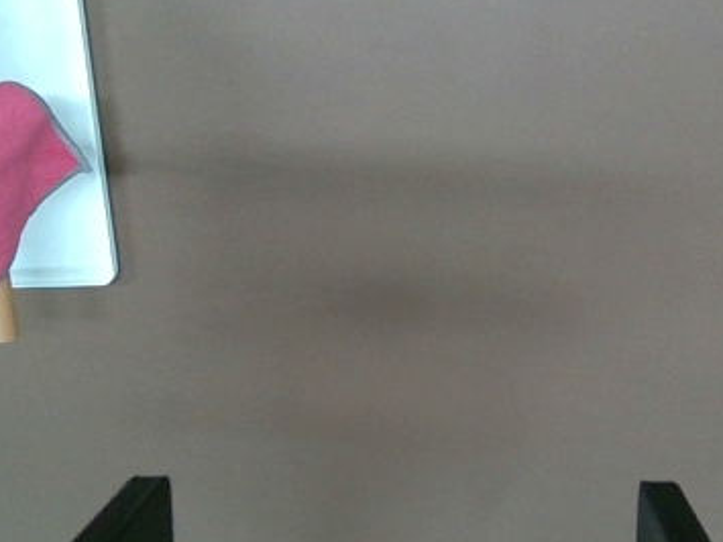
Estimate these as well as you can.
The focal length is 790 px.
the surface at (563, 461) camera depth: 63.0 cm.
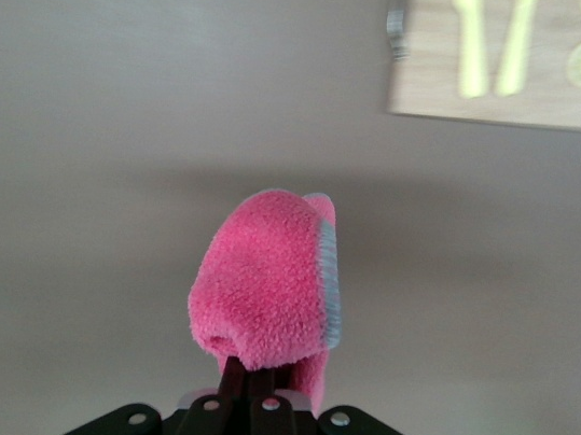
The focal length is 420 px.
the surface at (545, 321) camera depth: 64.2 cm.
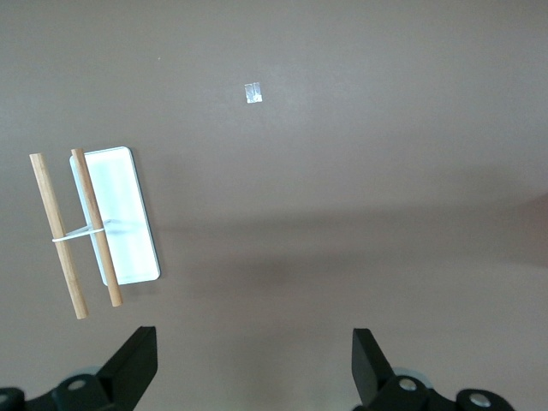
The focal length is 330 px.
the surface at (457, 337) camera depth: 60.9 cm.
